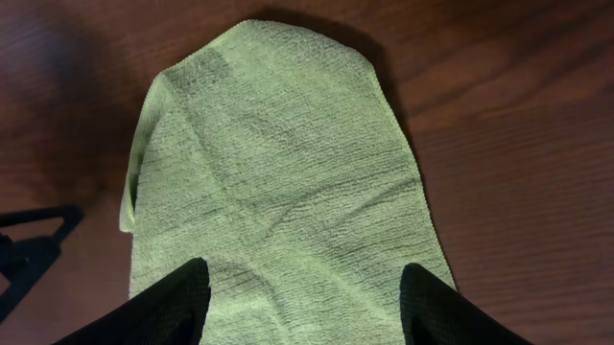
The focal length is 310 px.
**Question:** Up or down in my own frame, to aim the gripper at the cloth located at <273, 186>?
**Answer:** down

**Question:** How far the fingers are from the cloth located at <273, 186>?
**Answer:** ~154 mm

